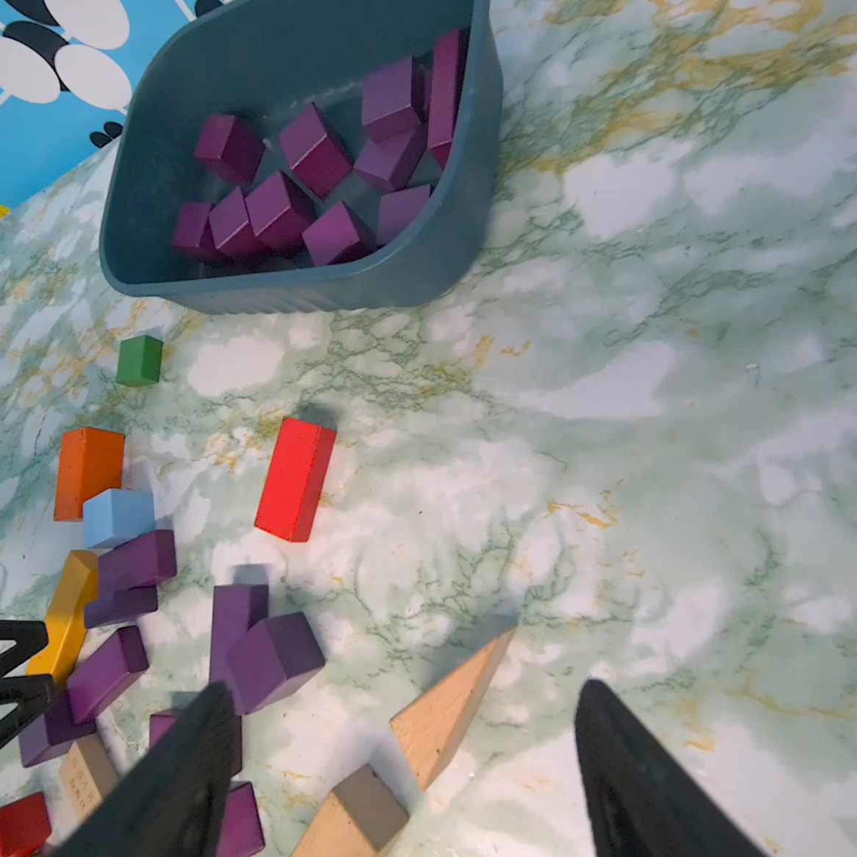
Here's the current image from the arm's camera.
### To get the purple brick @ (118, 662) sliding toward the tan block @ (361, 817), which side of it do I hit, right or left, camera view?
Left

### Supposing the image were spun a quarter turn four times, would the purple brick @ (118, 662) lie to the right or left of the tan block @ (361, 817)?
Left

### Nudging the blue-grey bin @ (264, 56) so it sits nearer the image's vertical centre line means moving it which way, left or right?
Right

